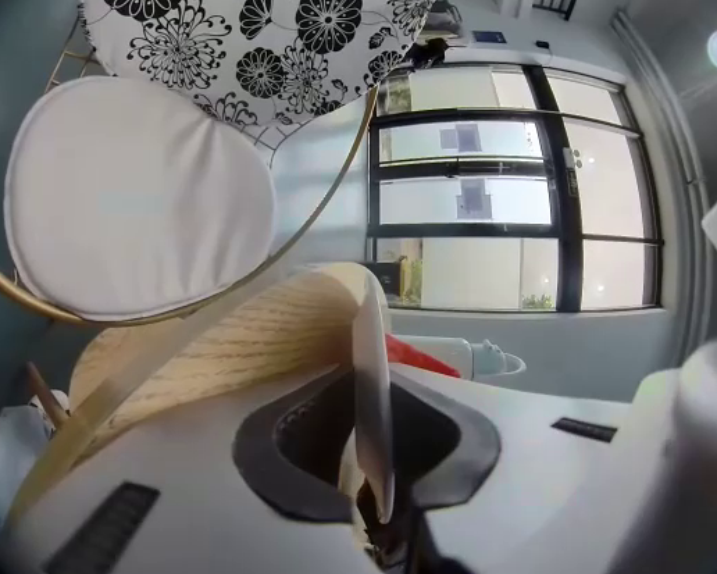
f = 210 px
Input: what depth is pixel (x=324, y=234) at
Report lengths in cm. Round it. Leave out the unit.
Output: 196
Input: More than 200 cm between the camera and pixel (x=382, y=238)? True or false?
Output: True
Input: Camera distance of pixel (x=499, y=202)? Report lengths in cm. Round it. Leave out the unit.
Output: 208
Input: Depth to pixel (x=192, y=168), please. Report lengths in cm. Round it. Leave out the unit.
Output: 23
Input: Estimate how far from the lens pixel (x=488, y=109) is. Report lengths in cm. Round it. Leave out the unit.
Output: 187
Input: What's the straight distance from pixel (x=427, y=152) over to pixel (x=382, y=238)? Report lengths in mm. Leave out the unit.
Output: 1262
